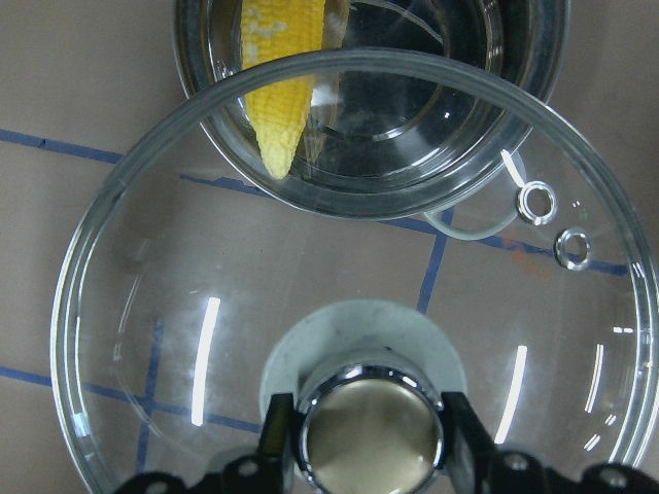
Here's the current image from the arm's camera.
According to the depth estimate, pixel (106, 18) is 421 millimetres from the camera.
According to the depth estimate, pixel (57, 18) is 423 millimetres from the camera.
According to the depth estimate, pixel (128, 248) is 449 millimetres from the camera.
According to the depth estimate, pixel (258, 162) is 316 millimetres from the camera.
